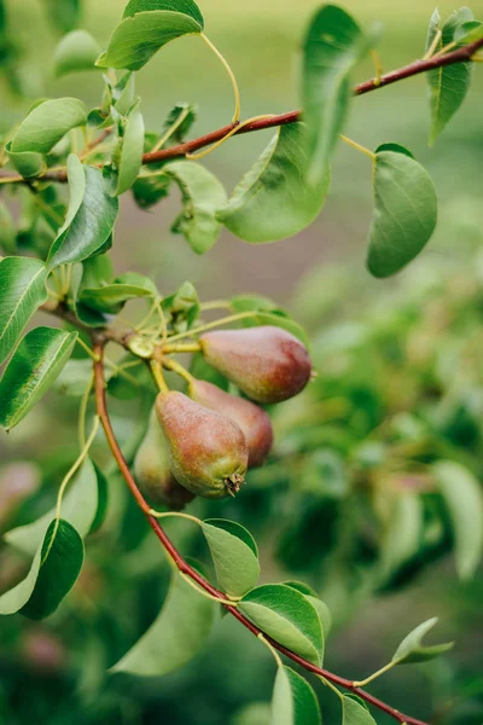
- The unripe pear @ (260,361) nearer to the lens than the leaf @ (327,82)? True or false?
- false
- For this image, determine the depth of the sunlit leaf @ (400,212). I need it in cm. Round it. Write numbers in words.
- fifty-five centimetres
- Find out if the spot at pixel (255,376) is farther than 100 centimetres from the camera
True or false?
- false
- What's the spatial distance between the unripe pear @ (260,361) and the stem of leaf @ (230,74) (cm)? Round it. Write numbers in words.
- fourteen centimetres
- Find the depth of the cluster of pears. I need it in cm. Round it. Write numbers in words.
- fifty-two centimetres
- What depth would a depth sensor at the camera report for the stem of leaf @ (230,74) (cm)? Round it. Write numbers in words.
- fifty-six centimetres
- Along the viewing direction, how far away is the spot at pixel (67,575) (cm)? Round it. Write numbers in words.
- fifty-three centimetres
